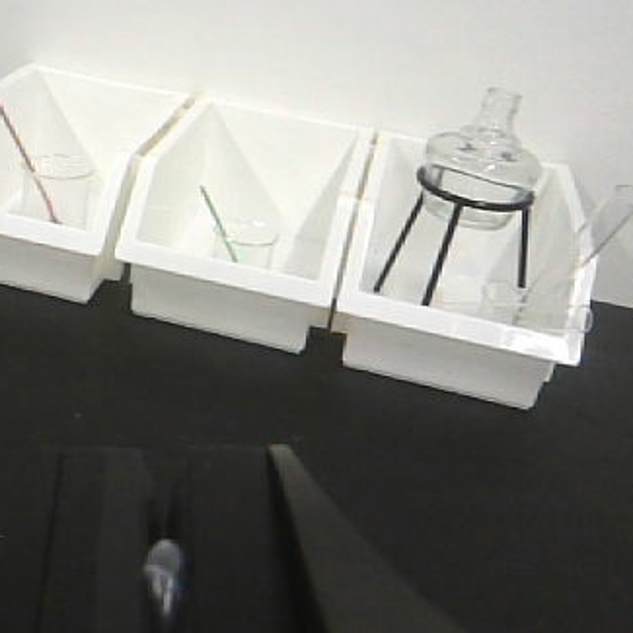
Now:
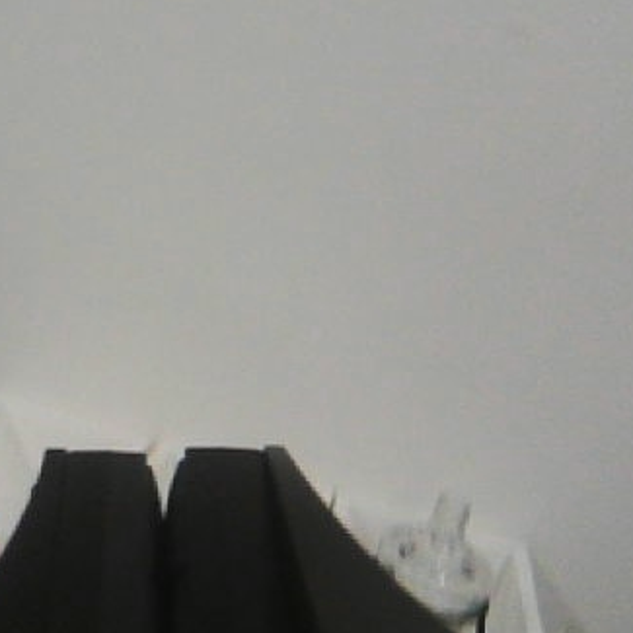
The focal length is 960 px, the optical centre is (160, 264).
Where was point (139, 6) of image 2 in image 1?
out of view
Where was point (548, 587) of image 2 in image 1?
[588, 204]
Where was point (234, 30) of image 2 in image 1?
out of view
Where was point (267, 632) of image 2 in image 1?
on the gripper
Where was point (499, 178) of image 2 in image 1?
out of view
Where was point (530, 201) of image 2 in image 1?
out of view
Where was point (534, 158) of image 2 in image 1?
out of view
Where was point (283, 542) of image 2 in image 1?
on the gripper
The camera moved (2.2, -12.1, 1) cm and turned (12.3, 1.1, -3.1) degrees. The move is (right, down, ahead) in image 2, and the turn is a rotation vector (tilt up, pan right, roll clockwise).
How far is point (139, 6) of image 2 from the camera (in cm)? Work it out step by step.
In image 1: out of view, so can't triangulate
Depth by eye ~ 79.2 cm
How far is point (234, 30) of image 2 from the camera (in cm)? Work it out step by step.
In image 1: out of view, so can't triangulate
Depth by eye ~ 77.5 cm
